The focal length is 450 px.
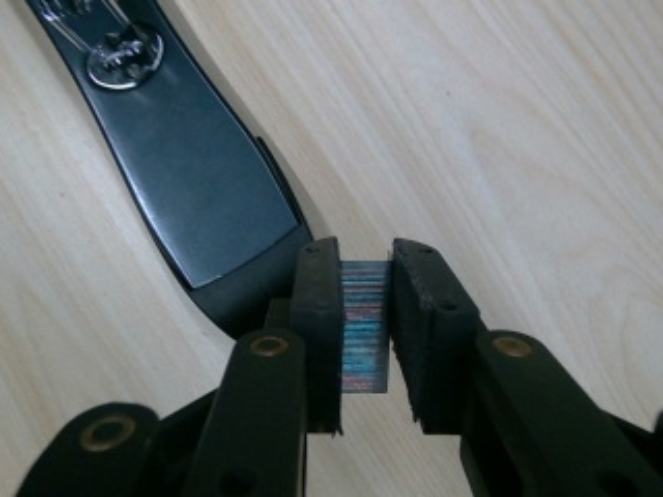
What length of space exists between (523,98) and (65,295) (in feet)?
0.62

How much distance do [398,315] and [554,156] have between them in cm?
11.6

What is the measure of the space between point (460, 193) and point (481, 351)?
11.0 centimetres

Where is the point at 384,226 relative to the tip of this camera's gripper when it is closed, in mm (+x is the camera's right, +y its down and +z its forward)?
(12, -15, 58)

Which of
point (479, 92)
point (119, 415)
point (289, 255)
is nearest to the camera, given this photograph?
point (119, 415)

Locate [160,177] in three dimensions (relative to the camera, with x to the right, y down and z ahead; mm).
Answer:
(-59, -25, 155)

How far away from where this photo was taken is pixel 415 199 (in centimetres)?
17.1

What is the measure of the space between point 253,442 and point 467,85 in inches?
6.32

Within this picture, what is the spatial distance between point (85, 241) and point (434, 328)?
0.15 meters

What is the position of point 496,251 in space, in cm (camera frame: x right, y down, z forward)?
(6.2, 0.1, 17.1)

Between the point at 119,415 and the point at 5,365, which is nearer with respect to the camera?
the point at 119,415

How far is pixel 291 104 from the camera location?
0.17 meters

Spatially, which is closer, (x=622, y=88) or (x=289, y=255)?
(x=289, y=255)

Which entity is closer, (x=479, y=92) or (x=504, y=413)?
(x=504, y=413)

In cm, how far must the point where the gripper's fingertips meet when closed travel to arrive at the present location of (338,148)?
7.5

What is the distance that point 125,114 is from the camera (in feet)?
0.51

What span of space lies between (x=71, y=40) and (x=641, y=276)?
0.741ft

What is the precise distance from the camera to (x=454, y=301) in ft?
0.26

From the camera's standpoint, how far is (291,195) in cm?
15.7

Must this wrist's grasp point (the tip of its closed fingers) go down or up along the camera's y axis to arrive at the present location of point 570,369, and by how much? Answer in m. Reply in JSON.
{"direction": "down", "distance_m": 0.039}

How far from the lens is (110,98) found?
15.6 centimetres

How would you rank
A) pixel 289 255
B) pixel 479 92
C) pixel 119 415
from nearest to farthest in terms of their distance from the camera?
1. pixel 119 415
2. pixel 289 255
3. pixel 479 92

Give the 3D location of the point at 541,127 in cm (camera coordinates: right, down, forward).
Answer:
(8.1, -4.7, 17.3)

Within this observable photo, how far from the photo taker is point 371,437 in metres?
0.17

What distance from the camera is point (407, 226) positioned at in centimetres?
17.1

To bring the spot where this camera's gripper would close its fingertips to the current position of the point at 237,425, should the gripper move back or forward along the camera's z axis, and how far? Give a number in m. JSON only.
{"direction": "back", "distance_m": 0.058}

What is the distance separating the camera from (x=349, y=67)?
0.17 meters
